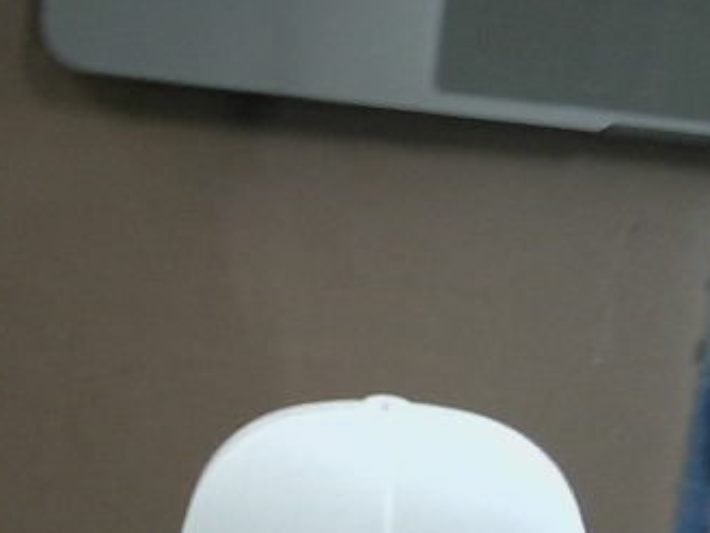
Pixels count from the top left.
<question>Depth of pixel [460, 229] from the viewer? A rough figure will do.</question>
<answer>Around 24 cm.</answer>
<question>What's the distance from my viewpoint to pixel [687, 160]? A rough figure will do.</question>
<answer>It's 25 cm away.</answer>
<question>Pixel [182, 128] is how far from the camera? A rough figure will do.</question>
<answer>Looks like 22 cm.</answer>
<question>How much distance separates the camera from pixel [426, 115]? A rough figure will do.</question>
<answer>About 24 cm from the camera.</answer>
